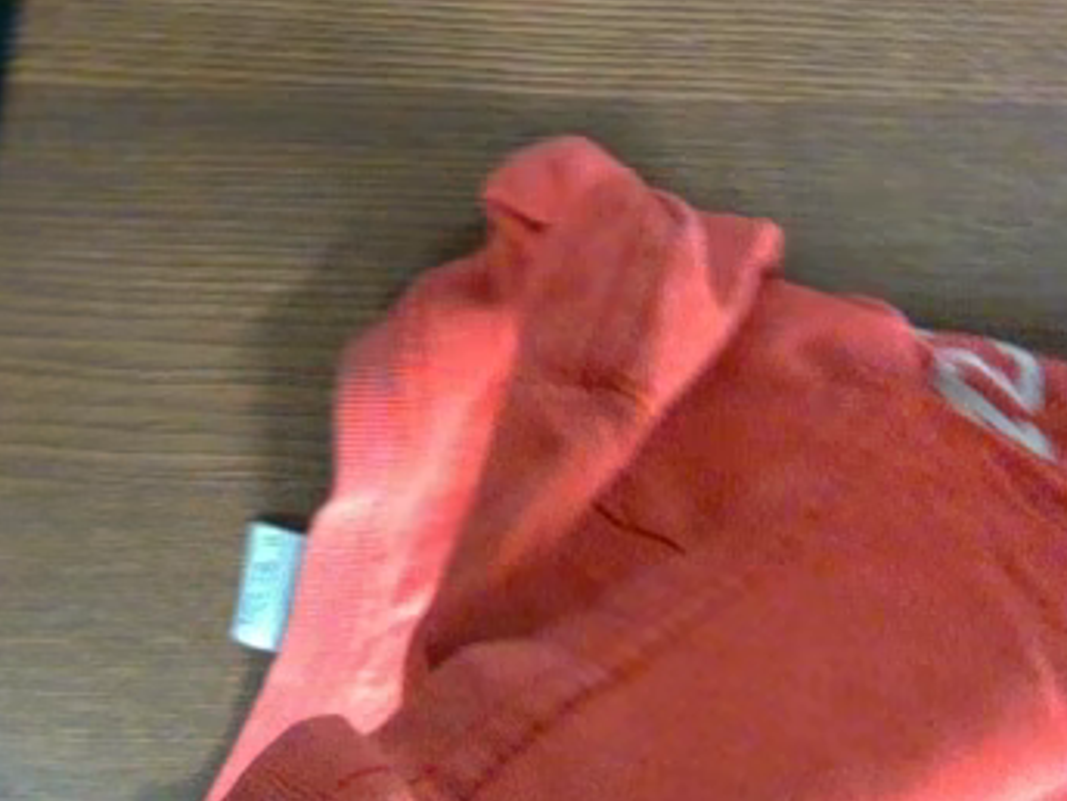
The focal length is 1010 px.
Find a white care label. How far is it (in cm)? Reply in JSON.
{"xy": [274, 544], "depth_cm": 27.9}
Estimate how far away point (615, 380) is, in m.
0.242
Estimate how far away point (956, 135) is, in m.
0.266
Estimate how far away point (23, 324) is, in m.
0.269
